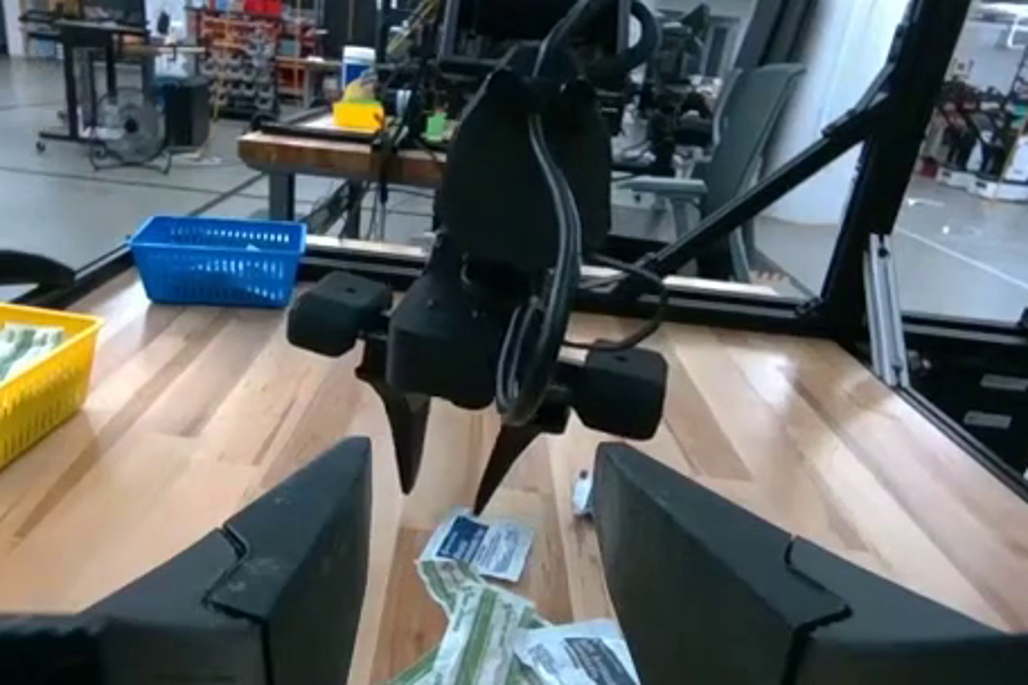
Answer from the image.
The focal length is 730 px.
the blue bin z-depth:
25.8 inches
the blue bin width estimate:
5.6 inches
